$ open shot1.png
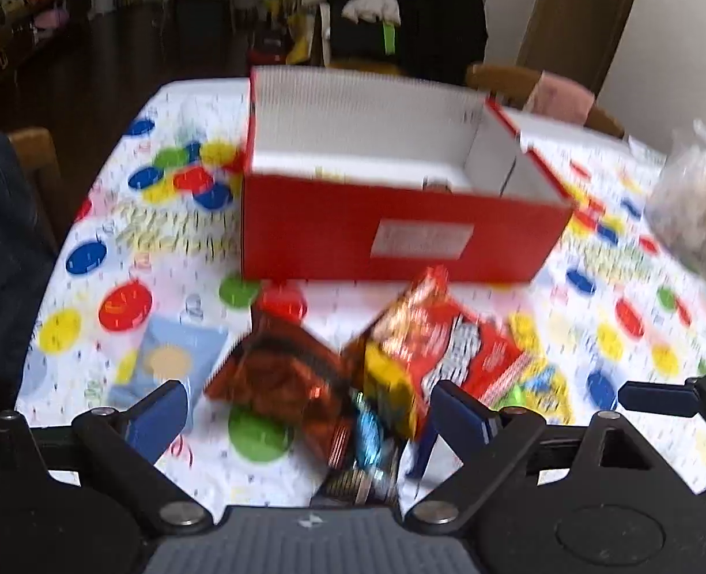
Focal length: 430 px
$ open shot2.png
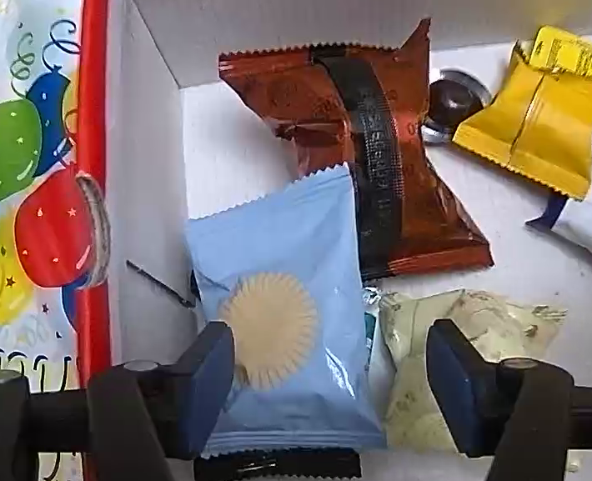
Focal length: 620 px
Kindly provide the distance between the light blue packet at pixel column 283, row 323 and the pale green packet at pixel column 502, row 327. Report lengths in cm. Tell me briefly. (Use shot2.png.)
Somewhere around 7 centimetres.
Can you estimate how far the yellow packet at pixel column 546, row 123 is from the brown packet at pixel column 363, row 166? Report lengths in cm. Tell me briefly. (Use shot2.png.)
About 8 centimetres.
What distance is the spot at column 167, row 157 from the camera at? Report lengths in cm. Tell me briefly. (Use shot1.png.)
45 centimetres.
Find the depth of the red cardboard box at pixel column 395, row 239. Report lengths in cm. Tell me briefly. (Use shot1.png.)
It's roughly 34 centimetres from the lens.
